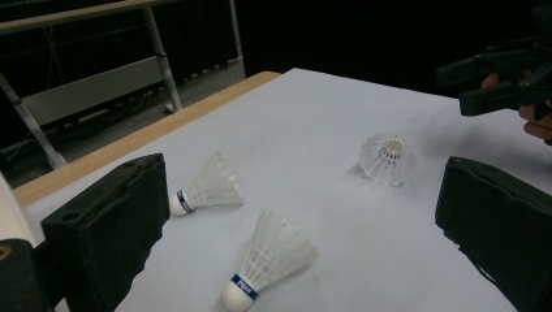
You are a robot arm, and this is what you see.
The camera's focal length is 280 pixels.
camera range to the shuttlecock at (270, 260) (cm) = 22.1
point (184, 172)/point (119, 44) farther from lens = point (119, 44)
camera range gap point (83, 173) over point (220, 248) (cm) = 15.7
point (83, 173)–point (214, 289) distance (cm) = 32.1
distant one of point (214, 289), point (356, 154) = point (356, 154)
